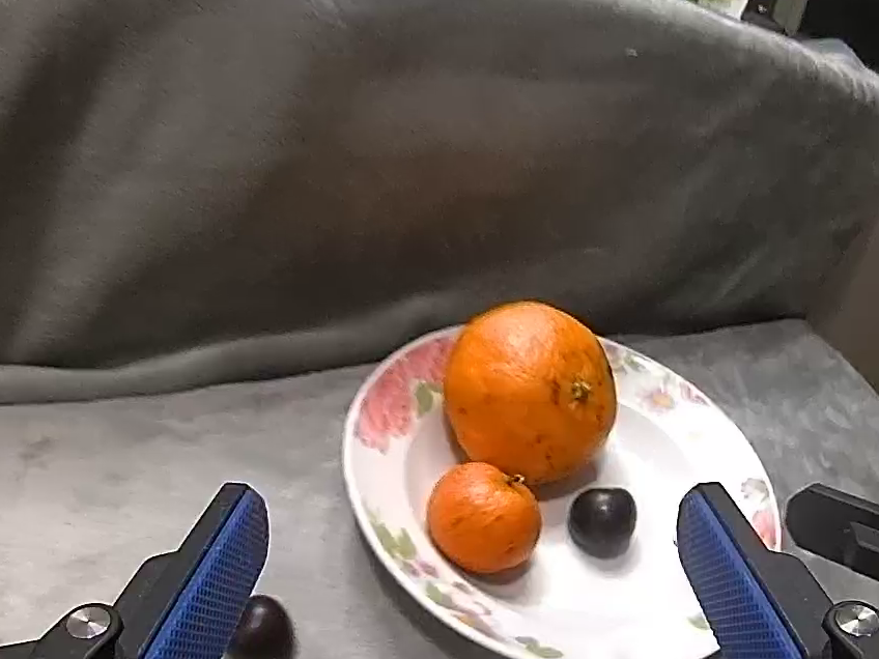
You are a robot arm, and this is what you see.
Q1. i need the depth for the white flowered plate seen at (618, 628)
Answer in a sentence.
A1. The white flowered plate seen at (618, 628) sits 20.4 centimeters from the camera.

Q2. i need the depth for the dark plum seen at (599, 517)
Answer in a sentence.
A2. The dark plum seen at (599, 517) sits 23.5 centimeters from the camera.

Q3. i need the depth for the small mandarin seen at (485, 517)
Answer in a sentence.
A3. The small mandarin seen at (485, 517) sits 20.6 centimeters from the camera.

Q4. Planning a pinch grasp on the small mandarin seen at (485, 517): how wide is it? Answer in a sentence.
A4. The true width of the small mandarin seen at (485, 517) is 4.1 centimeters.

